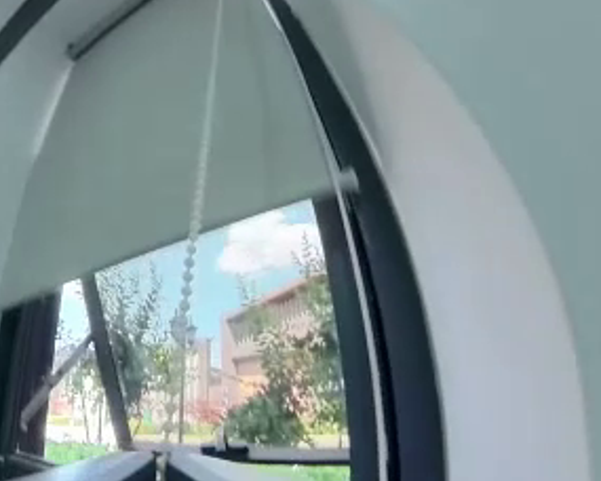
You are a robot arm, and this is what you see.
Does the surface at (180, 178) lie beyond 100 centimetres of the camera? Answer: nope
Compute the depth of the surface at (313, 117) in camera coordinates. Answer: ~44.2 centimetres
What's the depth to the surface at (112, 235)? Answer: ~45.8 centimetres
